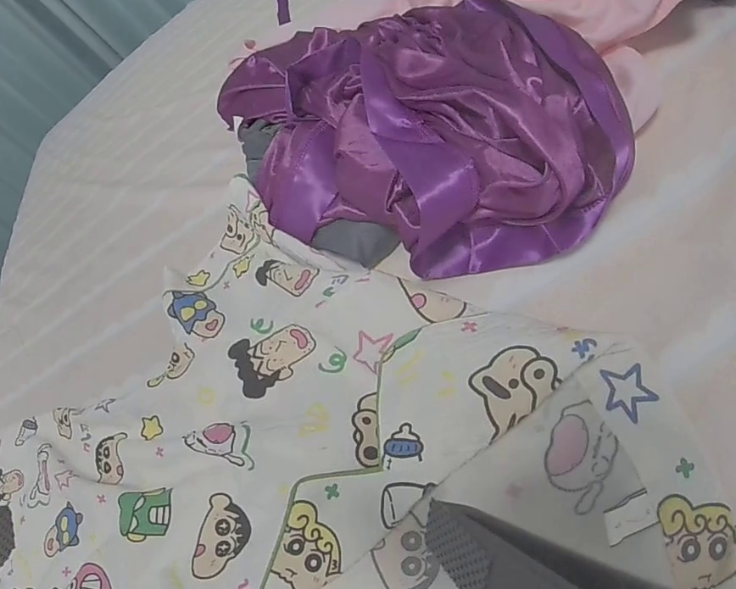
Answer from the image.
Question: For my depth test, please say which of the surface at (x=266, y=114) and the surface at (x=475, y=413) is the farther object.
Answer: The surface at (x=266, y=114)

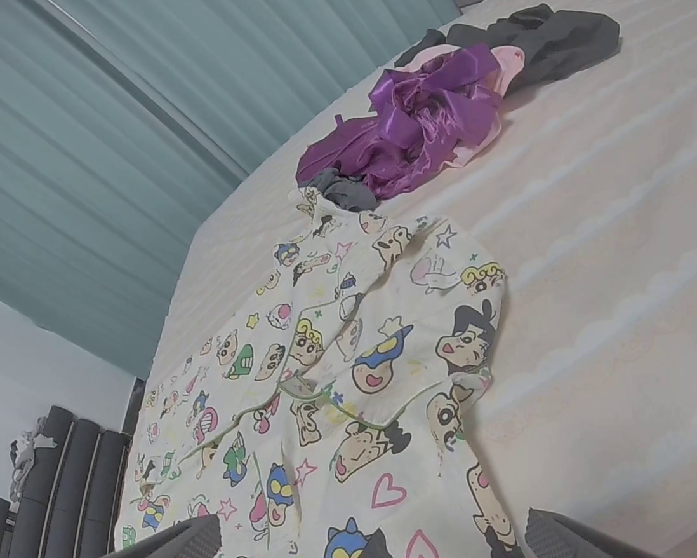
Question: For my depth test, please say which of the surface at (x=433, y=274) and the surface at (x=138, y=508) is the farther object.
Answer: The surface at (x=138, y=508)

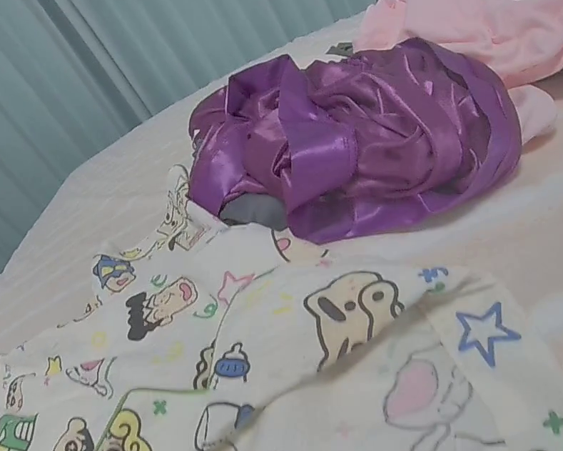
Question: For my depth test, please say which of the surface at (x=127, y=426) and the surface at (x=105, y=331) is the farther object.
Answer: The surface at (x=105, y=331)

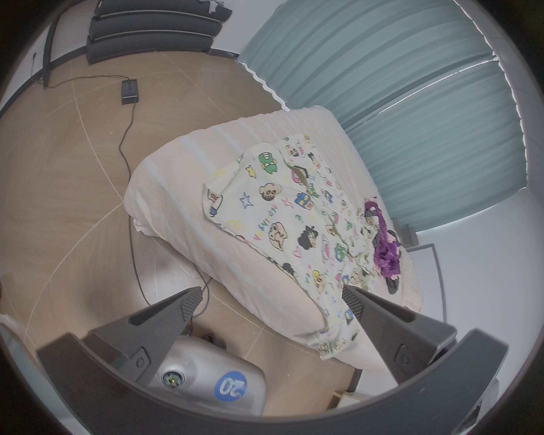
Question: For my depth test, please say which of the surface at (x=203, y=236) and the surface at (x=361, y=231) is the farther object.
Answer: The surface at (x=361, y=231)

